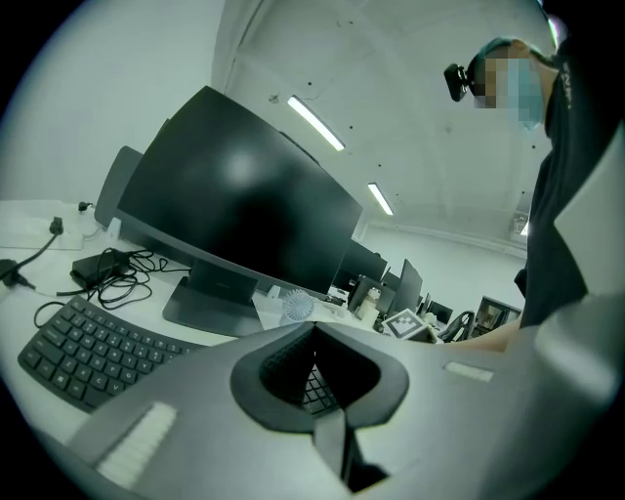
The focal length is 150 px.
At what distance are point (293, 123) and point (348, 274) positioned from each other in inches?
130.23

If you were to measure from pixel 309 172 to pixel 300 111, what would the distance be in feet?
7.935

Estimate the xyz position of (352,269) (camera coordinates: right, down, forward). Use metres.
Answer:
(0.293, 0.153, 1.072)

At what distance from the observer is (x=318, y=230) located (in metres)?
0.371

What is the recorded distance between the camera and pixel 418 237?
3.810 metres

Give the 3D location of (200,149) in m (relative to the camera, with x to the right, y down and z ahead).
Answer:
(-0.205, -0.181, 0.201)

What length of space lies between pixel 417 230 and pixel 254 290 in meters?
4.799

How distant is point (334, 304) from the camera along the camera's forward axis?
750 millimetres

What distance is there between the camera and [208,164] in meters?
0.216

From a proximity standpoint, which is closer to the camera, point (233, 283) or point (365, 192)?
point (233, 283)

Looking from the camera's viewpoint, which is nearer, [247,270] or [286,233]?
[247,270]

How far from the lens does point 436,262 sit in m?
3.289

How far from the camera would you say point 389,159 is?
2.630 m

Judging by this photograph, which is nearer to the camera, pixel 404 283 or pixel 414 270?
pixel 404 283

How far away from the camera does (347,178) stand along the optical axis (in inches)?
147.07

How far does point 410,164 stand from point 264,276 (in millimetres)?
3513

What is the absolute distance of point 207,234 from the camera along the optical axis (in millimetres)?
236
